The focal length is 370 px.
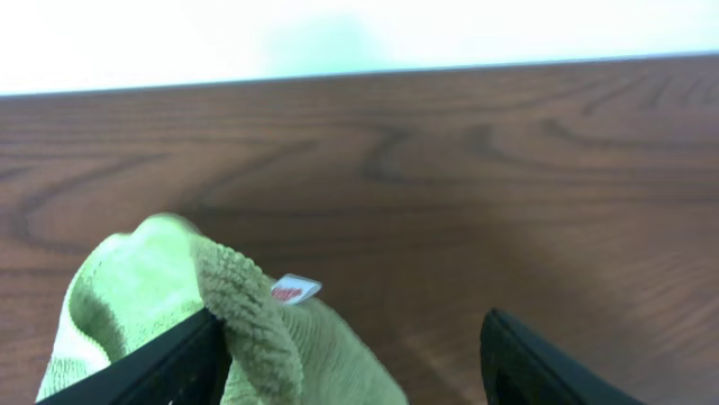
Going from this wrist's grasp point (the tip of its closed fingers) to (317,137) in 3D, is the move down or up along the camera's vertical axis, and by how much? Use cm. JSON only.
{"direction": "up", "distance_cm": 8.6}

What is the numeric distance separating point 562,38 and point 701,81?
0.524 ft

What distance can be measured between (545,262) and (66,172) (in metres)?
0.355

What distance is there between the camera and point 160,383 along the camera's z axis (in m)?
0.062

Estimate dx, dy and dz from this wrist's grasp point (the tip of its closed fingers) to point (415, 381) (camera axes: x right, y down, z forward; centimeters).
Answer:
(3.7, 7.7, 13.0)

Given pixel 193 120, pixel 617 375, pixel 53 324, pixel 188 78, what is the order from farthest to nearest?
pixel 188 78 > pixel 193 120 > pixel 617 375 > pixel 53 324

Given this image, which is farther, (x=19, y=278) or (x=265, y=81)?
(x=265, y=81)

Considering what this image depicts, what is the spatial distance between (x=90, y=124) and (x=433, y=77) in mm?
289

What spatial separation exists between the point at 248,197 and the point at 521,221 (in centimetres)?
20.8

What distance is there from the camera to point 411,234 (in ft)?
0.876

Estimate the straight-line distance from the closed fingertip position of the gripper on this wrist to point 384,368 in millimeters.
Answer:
149

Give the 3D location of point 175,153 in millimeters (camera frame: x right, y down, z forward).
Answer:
(-137, -36, 275)

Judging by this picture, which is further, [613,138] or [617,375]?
[613,138]

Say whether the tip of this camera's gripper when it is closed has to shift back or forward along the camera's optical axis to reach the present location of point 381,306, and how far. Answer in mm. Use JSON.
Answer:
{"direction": "forward", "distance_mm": 148}

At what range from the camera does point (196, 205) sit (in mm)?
259

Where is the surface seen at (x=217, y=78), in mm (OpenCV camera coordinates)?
(-121, -107, 317)

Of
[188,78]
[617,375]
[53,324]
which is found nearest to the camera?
[53,324]

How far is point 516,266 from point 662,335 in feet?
0.362

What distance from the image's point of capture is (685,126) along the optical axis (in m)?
0.347

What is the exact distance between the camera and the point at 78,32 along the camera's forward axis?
0.268 m

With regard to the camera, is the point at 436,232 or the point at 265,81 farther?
the point at 265,81

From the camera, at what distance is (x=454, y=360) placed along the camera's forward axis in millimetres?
233

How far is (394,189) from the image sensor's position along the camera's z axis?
0.282m

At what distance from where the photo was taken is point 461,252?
265 millimetres

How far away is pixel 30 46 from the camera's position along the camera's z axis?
0.887 ft

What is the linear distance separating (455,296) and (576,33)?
0.988ft

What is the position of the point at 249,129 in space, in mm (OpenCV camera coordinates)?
(-85, -57, 292)
